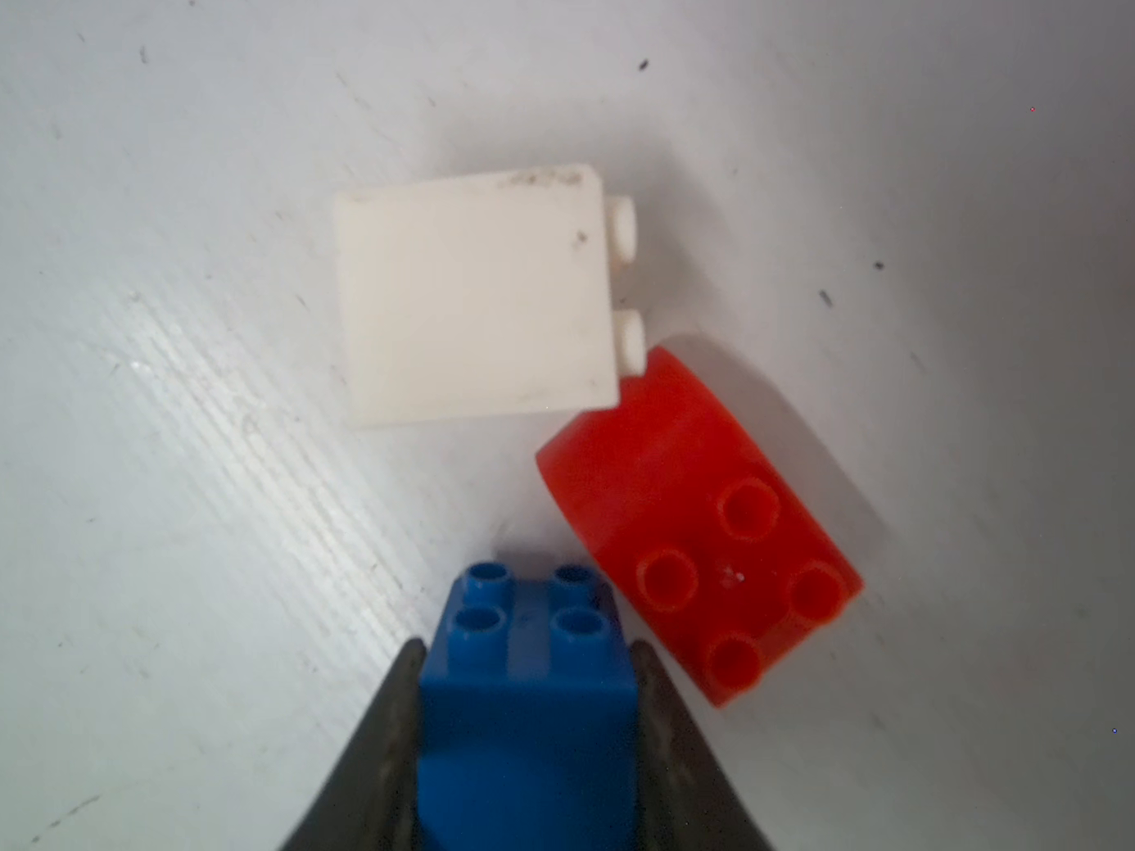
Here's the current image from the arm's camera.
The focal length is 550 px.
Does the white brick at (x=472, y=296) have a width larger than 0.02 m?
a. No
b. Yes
b.

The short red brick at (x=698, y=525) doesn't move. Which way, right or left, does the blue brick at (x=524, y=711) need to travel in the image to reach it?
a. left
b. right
b.

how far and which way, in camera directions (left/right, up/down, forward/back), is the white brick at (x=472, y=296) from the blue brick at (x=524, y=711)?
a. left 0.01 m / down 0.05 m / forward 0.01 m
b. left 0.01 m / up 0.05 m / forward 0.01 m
b.

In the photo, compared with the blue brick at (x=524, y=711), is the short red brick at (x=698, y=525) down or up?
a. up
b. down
a.

